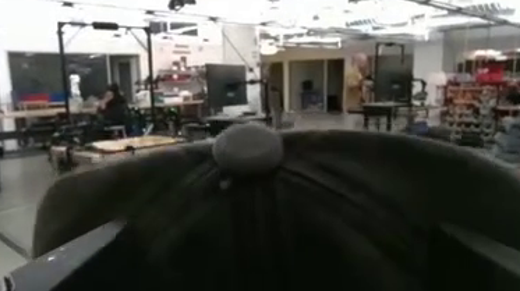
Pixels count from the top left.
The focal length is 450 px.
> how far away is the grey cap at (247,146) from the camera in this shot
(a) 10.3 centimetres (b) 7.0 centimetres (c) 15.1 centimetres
a
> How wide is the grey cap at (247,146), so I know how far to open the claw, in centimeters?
1.6 centimetres
